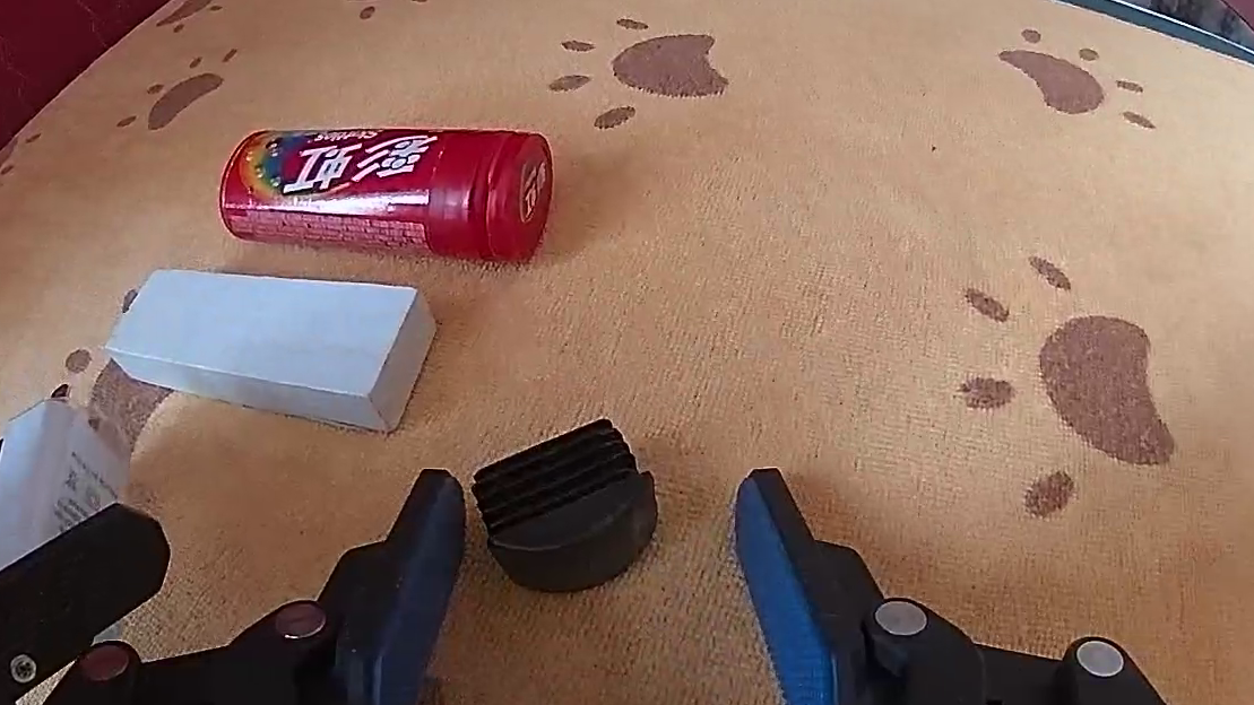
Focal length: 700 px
How wide should I open the fingers to get around the black cap in centimeters? No need to be exact. Digits only.
3
For this image, determine the depth of the black cap. (Unit: centimeters) No need to be exact. Digits only.
11
